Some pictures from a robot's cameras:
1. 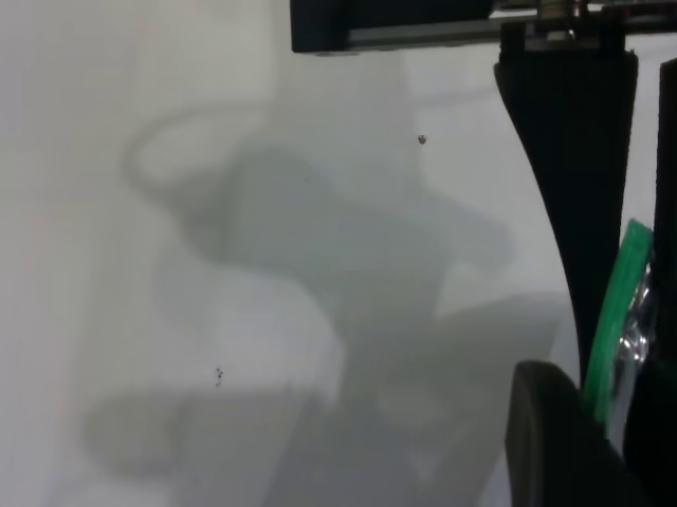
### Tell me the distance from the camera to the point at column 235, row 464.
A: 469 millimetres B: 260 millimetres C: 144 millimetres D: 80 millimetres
B

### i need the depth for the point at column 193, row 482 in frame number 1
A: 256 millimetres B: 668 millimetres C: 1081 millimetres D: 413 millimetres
A

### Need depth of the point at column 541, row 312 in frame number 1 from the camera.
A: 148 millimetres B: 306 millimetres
B

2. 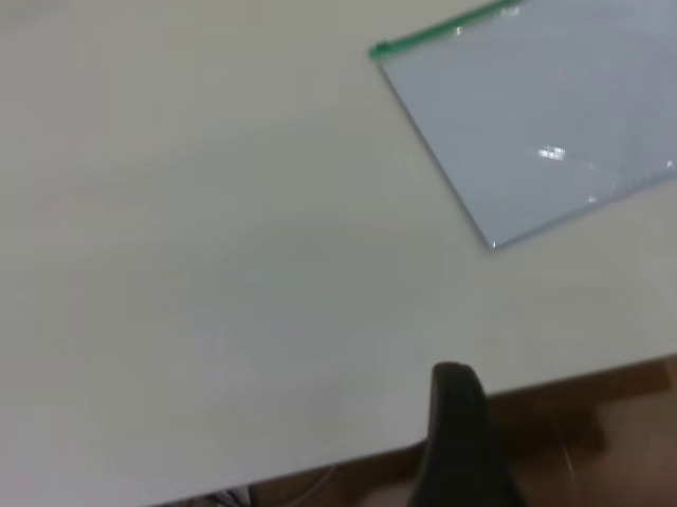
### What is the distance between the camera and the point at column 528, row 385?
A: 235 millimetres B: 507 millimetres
B

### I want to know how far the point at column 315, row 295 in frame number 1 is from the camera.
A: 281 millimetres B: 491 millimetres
A

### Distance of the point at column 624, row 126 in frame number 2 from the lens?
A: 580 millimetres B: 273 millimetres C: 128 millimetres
A

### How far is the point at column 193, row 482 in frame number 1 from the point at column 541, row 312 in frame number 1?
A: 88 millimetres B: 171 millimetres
B

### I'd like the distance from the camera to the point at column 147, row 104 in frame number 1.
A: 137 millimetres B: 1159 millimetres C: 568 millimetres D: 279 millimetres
D

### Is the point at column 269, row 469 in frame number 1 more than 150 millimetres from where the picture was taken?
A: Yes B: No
A

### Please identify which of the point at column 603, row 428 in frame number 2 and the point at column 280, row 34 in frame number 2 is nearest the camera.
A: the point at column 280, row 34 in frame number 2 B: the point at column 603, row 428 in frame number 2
A

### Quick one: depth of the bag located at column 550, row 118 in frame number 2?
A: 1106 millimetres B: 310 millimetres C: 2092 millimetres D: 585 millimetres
D

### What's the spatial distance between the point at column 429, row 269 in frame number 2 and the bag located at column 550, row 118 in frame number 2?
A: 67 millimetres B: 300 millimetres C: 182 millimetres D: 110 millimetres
C

